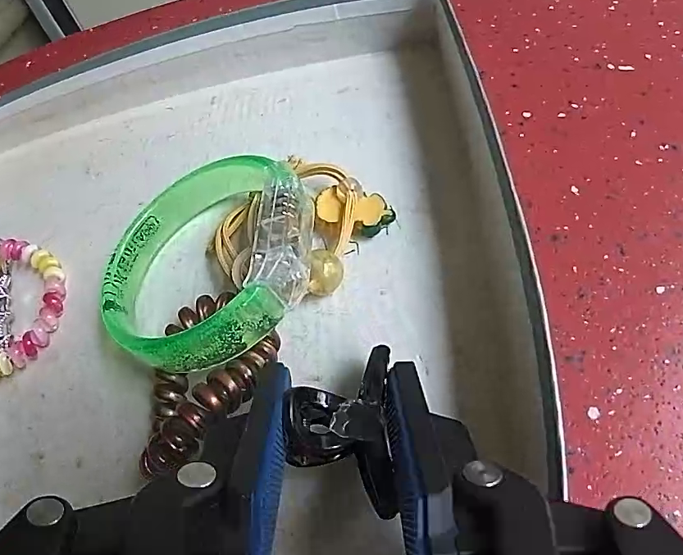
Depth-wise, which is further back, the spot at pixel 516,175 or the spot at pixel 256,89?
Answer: the spot at pixel 256,89
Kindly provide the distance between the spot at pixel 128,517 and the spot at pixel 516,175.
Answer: 156mm
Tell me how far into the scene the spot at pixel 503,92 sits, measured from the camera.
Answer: 188mm
